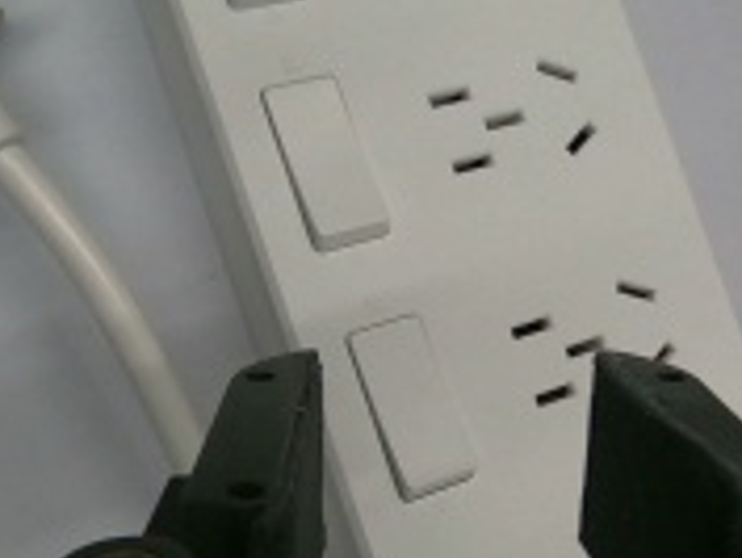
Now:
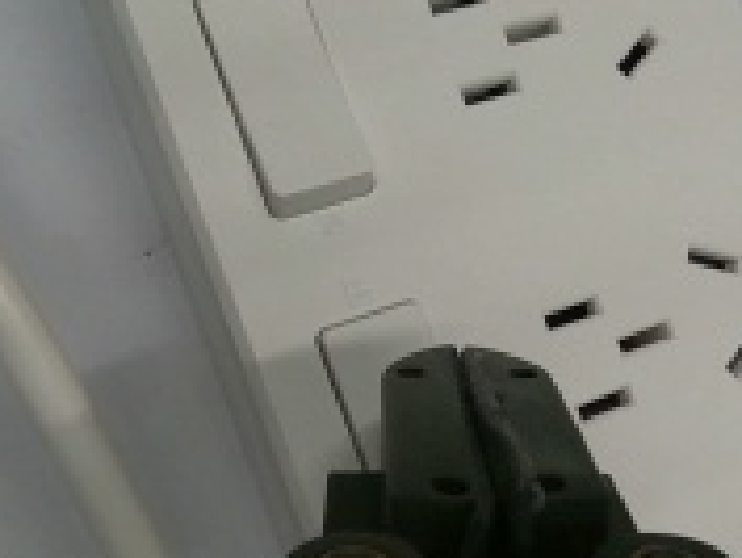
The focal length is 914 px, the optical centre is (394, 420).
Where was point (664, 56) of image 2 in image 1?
[601, 141]
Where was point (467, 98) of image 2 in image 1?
[456, 169]
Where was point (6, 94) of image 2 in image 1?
[107, 155]
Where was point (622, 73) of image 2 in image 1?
[569, 153]
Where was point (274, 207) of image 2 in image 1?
[317, 244]
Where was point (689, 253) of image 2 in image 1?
[618, 286]
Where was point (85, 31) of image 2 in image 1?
[167, 109]
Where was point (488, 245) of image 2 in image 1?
[470, 275]
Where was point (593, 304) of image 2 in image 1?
[547, 320]
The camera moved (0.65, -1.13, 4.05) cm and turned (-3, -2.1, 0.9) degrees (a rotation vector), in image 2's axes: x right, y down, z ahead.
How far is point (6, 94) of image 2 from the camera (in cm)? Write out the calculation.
Match in image 1: (107, 155)
Lens distortion: small
Without the rotation = (107, 155) rotated by (3, 2.1, -0.9) degrees = (134, 110)
Shift in x = 134 − 6 = 128 px
Pixels from centre = 134 − 394 = -260 px
Depth = (focal length × move right − pixels from centre × move ahead) / shift = (914 × 0.65 − (-260) × 4.05) / 128 = (594.1 − (-1053)) / 128 = 1647.1 / 128 = 12.9 cm
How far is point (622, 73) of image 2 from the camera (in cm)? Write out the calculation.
Match in image 1: (569, 153)
Lens distortion: small
Without the rotation = (569, 153) rotated by (3, 2.1, -0.9) degrees = (603, 95)
Shift in y = 95 − 73 = 22 px
Pixels from centre = 95 − 420 = -325 px
Depth = (focal length × move down − pixels from centre × move ahead) / shift = (914 × (-1.13) − (-325) × 4.05) / 22 = (-1032.82 − (-1316.25)) / 22 = 283.43 / 22 = 12.9 cm
